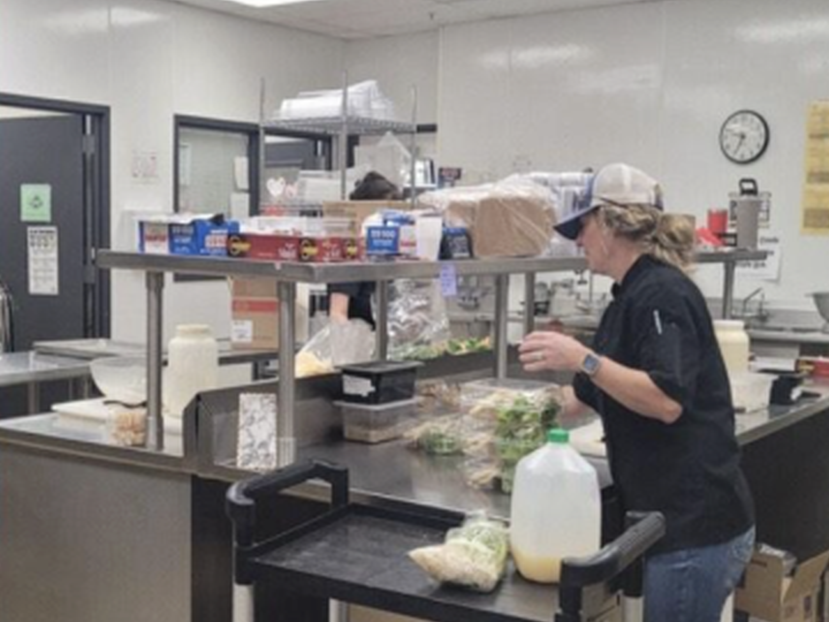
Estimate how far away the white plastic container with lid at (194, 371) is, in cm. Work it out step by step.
Edge pixels: (180, 324), (180, 416)
True size ~ 22.8 cm
Size in pixels = 416 - 324 = 92 px
Focal length ~ 1180 px
Depth = focal length * true size / size in pixels = 1180 * 22.8 / 92 = 292.4 cm
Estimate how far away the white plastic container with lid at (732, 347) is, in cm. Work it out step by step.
Edge pixels: (726, 319), (743, 373)
True size ~ 17.1 cm
Size in pixels = sqrt((743 - 726)**2 + (373 - 319)**2) = 57 px
Depth = focal length * true size / size in pixels = 1180 * 17.1 / 57 = 354.0 cm
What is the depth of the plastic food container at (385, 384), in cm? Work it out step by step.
Edge pixels: (341, 381), (416, 381)
True size ~ 19.1 cm
Size in pixels = 416 - 341 = 75 px
Depth = focal length * true size / size in pixels = 1180 * 19.1 / 75 = 300.5 cm
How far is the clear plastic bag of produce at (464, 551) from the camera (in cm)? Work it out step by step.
Edge pixels: (408, 552), (508, 552)
True size ~ 15.9 cm
Size in pixels = 508 - 408 = 100 px
Depth = focal length * true size / size in pixels = 1180 * 15.9 / 100 = 187.6 cm
